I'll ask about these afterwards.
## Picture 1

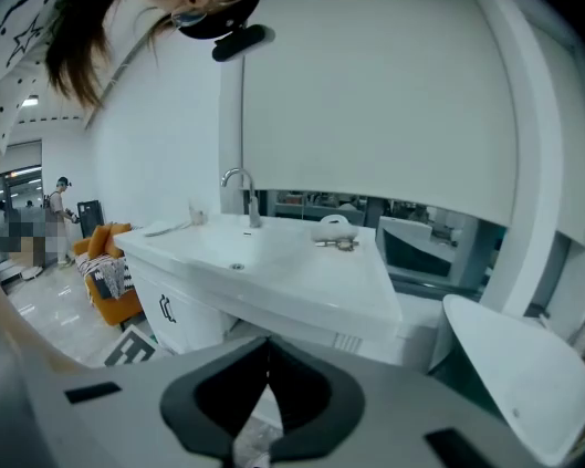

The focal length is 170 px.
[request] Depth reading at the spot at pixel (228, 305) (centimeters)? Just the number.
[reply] 35.9
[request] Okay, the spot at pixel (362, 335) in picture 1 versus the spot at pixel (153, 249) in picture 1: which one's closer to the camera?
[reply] spot at pixel (362, 335) in picture 1
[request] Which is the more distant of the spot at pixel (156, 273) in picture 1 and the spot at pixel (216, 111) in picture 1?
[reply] spot at pixel (216, 111) in picture 1
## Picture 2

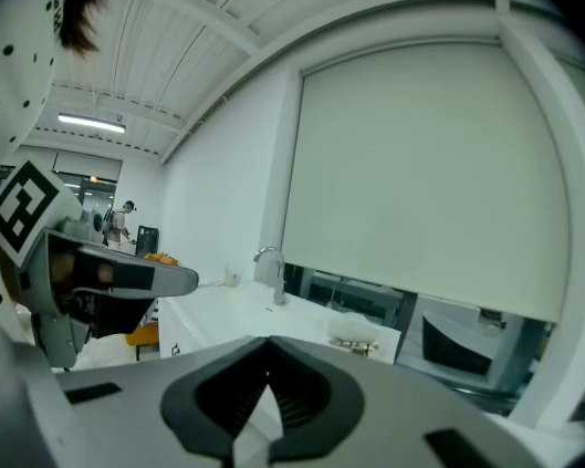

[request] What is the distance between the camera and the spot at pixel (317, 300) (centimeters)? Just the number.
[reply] 154.5
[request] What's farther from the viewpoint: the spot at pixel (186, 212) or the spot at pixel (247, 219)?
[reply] spot at pixel (186, 212)
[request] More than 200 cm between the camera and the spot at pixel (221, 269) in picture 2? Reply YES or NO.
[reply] NO
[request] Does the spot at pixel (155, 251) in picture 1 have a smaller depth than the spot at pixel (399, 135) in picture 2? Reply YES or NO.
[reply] YES
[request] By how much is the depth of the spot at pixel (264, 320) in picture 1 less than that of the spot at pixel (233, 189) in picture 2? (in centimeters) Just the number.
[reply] 93.9
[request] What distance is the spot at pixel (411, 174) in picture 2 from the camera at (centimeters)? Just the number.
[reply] 73.3
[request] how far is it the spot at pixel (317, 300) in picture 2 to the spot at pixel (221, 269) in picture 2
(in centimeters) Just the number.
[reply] 94.7
